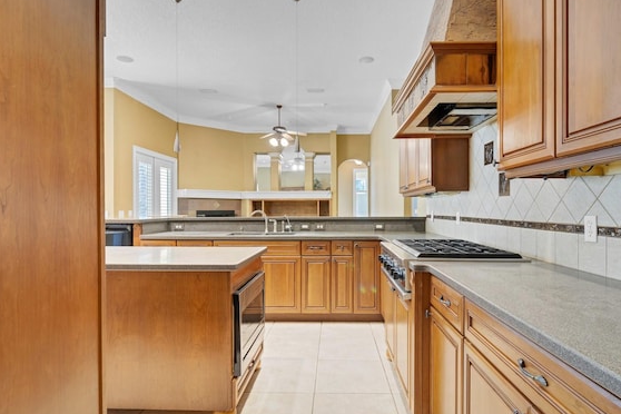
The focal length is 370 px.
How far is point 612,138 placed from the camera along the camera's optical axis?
37.7 inches

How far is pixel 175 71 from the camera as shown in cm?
506

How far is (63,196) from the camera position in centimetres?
97

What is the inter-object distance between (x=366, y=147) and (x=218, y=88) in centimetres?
389

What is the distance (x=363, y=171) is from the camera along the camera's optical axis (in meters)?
11.1

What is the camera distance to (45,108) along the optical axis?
0.90 metres

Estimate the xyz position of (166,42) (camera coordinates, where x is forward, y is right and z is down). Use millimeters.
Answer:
(4208, -1588, -1810)

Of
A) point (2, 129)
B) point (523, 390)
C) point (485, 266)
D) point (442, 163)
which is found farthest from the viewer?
point (442, 163)

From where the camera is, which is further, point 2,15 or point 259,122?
point 259,122

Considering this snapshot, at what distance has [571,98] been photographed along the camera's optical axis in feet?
3.68

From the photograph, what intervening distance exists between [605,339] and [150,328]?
1994 millimetres

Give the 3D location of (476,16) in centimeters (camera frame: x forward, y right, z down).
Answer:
(190, 84, -97)

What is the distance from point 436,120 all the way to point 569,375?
6.35 ft

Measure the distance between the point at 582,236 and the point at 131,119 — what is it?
579 centimetres

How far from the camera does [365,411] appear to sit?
2.15 metres

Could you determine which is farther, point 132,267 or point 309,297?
point 309,297

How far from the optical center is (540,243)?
1.90 meters

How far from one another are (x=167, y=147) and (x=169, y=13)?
3601 millimetres

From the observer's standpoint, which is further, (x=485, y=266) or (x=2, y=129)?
(x=485, y=266)

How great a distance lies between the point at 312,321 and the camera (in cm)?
388

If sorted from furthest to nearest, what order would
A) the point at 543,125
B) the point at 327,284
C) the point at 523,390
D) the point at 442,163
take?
the point at 327,284 > the point at 442,163 > the point at 543,125 > the point at 523,390

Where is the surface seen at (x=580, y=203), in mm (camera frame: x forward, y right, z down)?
(1594, 1170, -16)

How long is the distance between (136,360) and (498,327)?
1.85 meters
